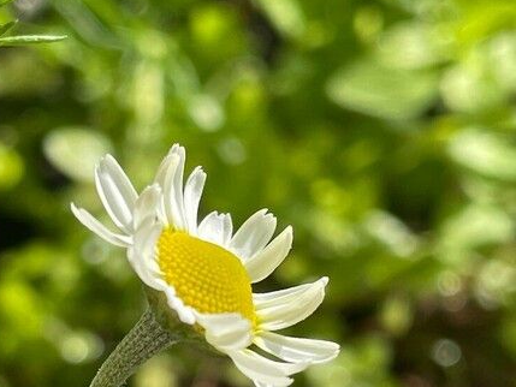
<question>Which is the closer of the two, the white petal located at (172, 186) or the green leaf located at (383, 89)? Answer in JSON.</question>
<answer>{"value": "white petal"}</answer>
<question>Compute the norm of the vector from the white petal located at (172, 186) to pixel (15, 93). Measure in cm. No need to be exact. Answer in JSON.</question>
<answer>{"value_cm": 18}</answer>
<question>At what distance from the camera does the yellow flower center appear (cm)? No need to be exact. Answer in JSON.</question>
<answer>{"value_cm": 13}</answer>
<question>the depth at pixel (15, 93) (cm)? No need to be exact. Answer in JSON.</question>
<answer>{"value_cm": 31}</answer>
